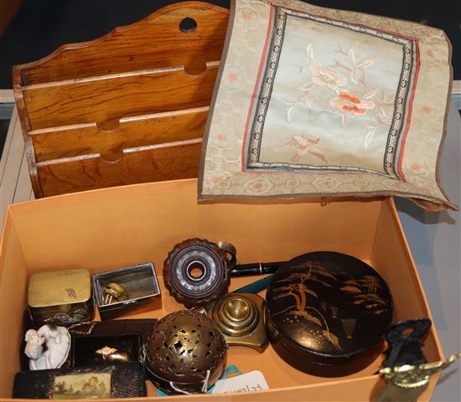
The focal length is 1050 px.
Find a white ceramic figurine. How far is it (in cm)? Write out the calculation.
Location: (52, 347)
Opposite edges: (28, 364), (66, 328)
Apparent size = sqrt((66 - 28)^2 + (364 - 328)^2) = 52 px
True size ≈ 5.0 cm
Distance from the camera = focal length * true size / apparent size = 1050 * 5.0 / 52 = 101.0 cm
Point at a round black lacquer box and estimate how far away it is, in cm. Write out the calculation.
Location: (327, 313)
Opposite edges: (273, 276), (380, 352)
Apparent size = sqrt((380 - 273)^2 + (352 - 276)^2) = 131 px
True size ≈ 12.6 cm
Distance from the camera = focal length * true size / apparent size = 1050 * 12.6 / 131 = 101.0 cm
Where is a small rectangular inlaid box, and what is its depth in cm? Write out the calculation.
Location: (130, 284)
Opposite edges: (96, 301), (156, 275)
Apparent size = sqrt((156 - 96)^2 + (301 - 275)^2) = 65 px
True size ≈ 6.7 cm
Distance from the camera = focal length * true size / apparent size = 1050 * 6.7 / 65 = 108.2 cm
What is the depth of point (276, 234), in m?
1.104
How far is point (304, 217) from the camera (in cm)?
109.1
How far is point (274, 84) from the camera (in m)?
1.070
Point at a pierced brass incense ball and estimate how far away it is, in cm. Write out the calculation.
Location: (185, 353)
Opposite edges: (167, 392), (203, 315)
Apparent size = sqrt((203 - 167)^2 + (392 - 315)^2) = 85 px
True size ≈ 7.8 cm
Distance from the camera = focal length * true size / apparent size = 1050 * 7.8 / 85 = 96.4 cm
